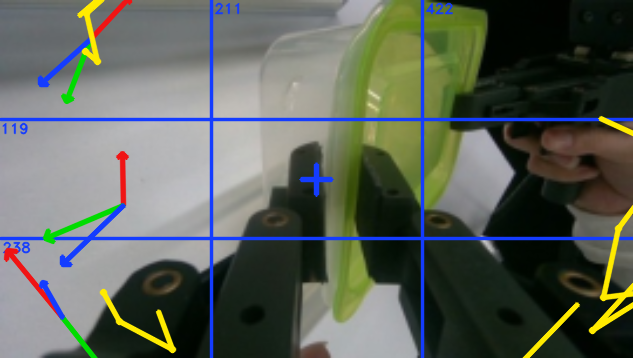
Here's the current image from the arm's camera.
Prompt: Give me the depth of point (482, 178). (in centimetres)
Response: 42.4 cm

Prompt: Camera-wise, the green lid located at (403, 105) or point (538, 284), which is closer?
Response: Point (538, 284)

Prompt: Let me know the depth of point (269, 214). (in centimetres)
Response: 7.7 cm

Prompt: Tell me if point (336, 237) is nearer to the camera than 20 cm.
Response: Yes

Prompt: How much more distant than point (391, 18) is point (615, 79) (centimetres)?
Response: 8.0 cm

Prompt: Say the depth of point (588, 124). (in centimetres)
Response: 20.0 cm

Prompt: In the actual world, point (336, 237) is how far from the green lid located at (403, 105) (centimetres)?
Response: 11.2 cm

